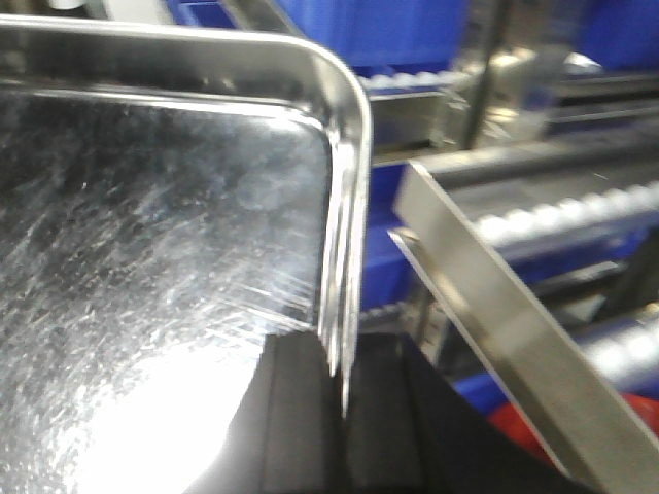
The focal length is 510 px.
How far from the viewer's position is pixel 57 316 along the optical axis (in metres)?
0.15

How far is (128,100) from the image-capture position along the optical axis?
18.3 cm

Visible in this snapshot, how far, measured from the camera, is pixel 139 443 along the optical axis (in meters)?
0.14

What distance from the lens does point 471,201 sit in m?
0.44

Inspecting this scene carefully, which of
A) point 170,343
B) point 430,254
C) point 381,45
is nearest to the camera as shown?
point 170,343

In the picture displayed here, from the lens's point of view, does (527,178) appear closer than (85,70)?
No

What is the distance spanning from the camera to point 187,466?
14.8cm

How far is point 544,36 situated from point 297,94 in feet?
1.18

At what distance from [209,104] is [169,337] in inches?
3.27

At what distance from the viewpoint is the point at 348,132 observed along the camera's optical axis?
0.600 feet

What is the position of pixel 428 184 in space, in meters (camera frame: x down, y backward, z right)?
(-0.034, -0.395, 0.076)

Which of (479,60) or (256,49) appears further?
(479,60)

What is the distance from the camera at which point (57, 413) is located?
0.14 meters

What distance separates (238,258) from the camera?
159 mm

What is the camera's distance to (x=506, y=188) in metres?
0.47

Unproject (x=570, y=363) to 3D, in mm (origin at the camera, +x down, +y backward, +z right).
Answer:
(76, -290, 135)

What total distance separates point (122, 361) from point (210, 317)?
0.03 meters

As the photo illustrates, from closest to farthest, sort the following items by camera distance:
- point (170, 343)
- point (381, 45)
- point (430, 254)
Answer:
point (170, 343) → point (430, 254) → point (381, 45)

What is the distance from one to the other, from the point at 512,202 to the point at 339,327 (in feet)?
1.14

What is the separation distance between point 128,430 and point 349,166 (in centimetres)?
10.8

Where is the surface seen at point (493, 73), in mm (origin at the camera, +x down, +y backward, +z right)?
(-151, -497, 158)

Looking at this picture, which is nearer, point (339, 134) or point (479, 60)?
point (339, 134)

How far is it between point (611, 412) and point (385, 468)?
0.24 meters
